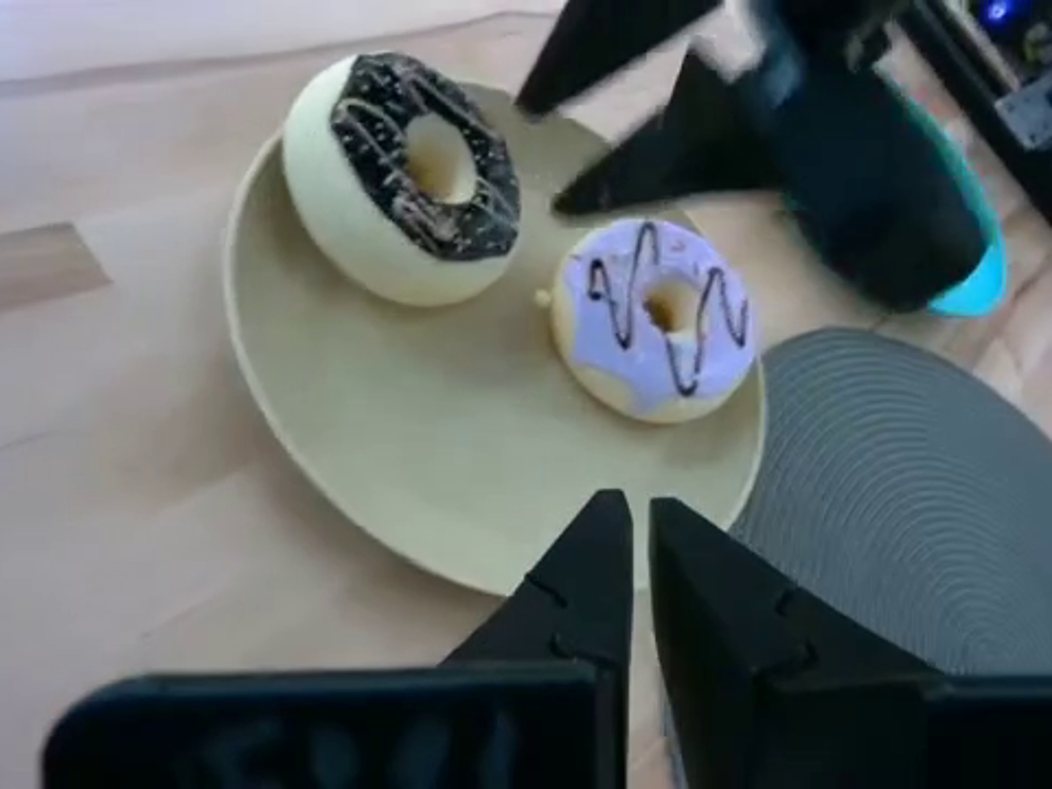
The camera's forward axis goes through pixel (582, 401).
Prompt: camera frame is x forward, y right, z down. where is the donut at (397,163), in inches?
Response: (8.2, -2.1, -2.8)

